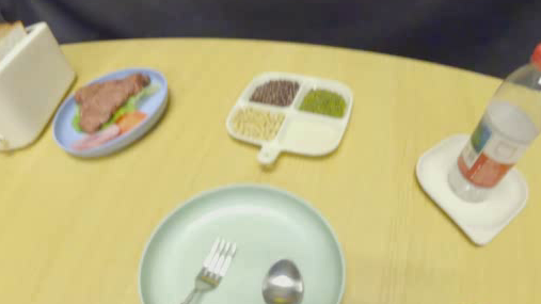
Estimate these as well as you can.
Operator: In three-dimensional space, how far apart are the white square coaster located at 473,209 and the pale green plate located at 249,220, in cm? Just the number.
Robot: 26.5
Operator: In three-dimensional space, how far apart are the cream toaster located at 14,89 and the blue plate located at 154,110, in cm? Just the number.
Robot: 23.3
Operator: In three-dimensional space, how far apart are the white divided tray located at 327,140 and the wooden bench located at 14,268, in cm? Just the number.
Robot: 45.4
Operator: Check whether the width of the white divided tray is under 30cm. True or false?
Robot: True.
